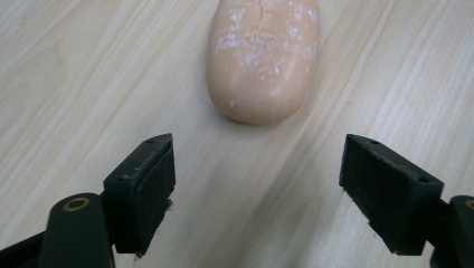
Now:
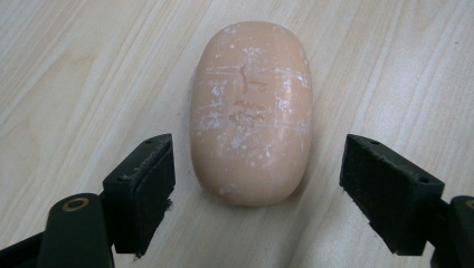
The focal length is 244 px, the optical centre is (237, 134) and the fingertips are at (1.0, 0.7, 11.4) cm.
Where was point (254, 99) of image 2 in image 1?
[268, 25]
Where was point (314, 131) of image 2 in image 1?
[318, 69]
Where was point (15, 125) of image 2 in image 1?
[45, 48]
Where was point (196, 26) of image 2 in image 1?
out of view
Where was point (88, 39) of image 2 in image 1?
out of view
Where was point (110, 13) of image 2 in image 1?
out of view
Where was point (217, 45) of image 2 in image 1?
out of view
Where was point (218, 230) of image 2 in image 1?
[224, 149]
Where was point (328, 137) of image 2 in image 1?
[329, 79]
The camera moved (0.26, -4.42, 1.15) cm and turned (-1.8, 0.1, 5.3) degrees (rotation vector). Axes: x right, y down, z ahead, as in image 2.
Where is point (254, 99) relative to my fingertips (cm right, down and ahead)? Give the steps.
Same point in image 1: (268, 25)
Lens distortion: small
Without the rotation = (268, 25) rotated by (1.8, -0.1, -5.3) degrees = (257, 13)
Parallax in y = 13 − 99 = -86 px
Pixels from centre = 13 − 134 = -121 px
Depth = (focal length × move down − pixels from centre × move ahead) / parallax = (244 × (-4.42) − (-121) × 1.15) / (-86) = (-1078.48 − (-139.15)) / (-86) = -939.33 / (-86) = 10.9 cm
Right of the camera = (x − centre x) × depth / focal length = (254 − 237) × 10.9 / 244 = 0.8 cm
Down from the camera = (y − centre y) × depth / focal length = (99 − 134) × 10.9 / 244 = -1.6 cm
From the fingertips = (right, down, depth) − fingertips = (0.8, -1.6, 10.9) − (1.0, 0.7, 11.4) = (-0.2, -2.3, -0.5) cm
Would the fingertips close on that exact spot? no
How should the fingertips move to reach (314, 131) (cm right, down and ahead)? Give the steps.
Same point in image 1: (318, 69)
Lens distortion: small
Without the rotation = (318, 69) rotated by (1.8, -0.1, -5.3) degrees = (312, 53)
Parallax in y = 53 − 131 = -78 px
Pixels from centre = 53 − 134 = -81 px
Depth = (focal length × move down − pixels from centre × move ahead) / parallax = (244 × (-4.42) − (-81) × 1.15) / (-78) = (-1078.48 − (-93.15)) / (-78) = -985.33 / (-78) = 12.6 cm
Right of the camera = (x − centre x) × depth / focal length = (314 − 237) × 12.6 / 244 = 4.0 cm
Down from the camera = (y − centre y) × depth / focal length = (131 − 134) × 12.6 / 244 = -0.2 cm
From the fingertips = (right, down, depth) − fingertips = (4.0, -0.2, 12.6) − (1.0, 0.7, 11.4) = (3.0, -0.9, 1.2) cm
Would the fingertips close on that exact spot? no
